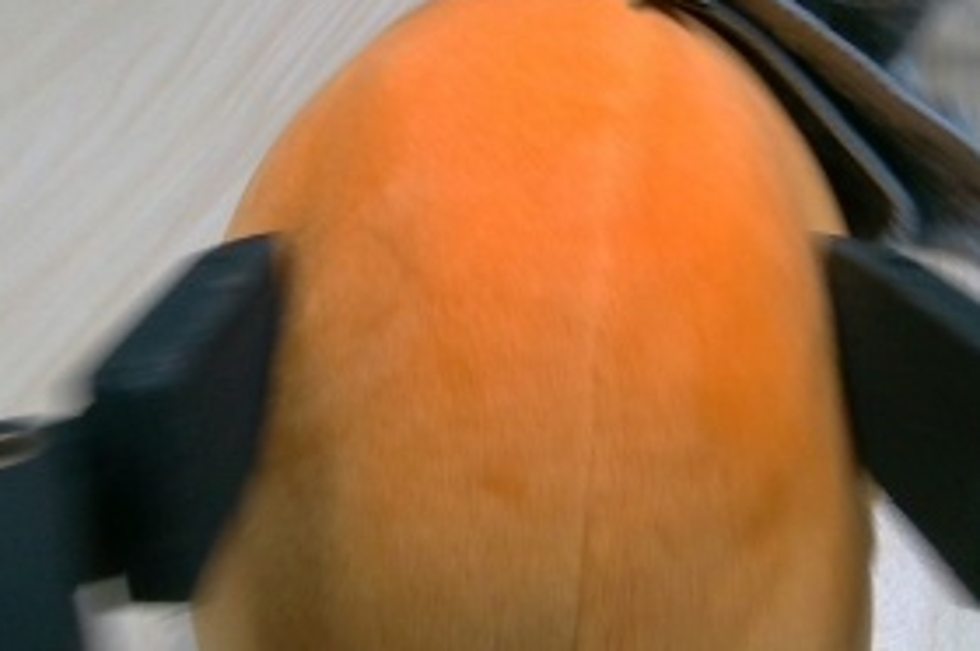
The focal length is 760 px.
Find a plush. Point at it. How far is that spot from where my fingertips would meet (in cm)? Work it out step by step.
Where the fingertips would meet: at (544, 282), depth: about 11.4 cm
Plush: at (558, 477), depth: about 7.3 cm
Forward = object depth - fingertip depth = 7.3 - 11.4 = -4.1 cm
Right of the fingertips: about -0.2 cm
Down from the fingertips: about 1.6 cm
Distance = sqrt(forward^2 + right^2 + down^2) = sqrt((-4.1)^2 + (-0.2)^2 + 1.6^2) = 4.4 cm
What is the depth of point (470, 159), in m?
0.084
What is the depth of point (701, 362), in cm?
7.7
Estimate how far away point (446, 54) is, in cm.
9.3
